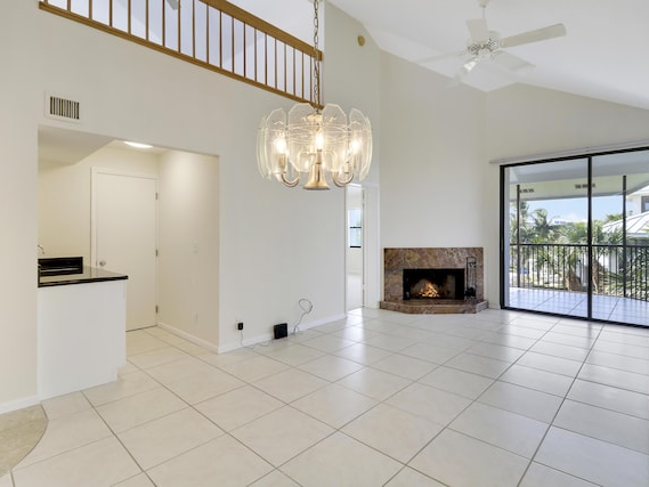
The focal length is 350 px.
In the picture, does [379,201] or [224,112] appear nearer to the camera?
[224,112]

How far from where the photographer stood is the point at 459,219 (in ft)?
19.8

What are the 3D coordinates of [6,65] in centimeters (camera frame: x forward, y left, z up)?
(259, 236, 132)

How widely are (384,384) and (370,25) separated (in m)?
5.28

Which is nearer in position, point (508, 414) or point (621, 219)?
point (508, 414)

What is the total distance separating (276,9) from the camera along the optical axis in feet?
18.4

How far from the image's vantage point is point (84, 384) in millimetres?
3080

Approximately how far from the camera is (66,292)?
9.81 ft

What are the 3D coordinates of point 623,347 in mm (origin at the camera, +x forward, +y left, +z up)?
(4048, -3511, -1217)

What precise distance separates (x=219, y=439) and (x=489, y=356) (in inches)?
115

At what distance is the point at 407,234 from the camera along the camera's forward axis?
612 cm

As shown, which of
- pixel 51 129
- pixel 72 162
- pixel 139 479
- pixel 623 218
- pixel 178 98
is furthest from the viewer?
pixel 623 218

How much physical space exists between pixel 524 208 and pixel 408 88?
2.88 meters

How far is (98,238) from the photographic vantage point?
4512 millimetres

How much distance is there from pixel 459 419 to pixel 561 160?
4719mm

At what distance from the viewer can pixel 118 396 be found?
9.63 ft

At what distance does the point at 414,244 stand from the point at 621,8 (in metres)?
4.13

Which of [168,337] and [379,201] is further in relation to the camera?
[379,201]

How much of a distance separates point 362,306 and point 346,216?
1836mm

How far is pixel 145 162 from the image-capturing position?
4.90 metres

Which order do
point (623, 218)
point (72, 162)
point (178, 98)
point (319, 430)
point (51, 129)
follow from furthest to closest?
point (623, 218) → point (72, 162) → point (178, 98) → point (51, 129) → point (319, 430)

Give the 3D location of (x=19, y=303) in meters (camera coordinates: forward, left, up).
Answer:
(2.69, 2.35, -0.47)

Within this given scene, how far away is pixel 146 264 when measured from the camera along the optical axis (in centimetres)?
492
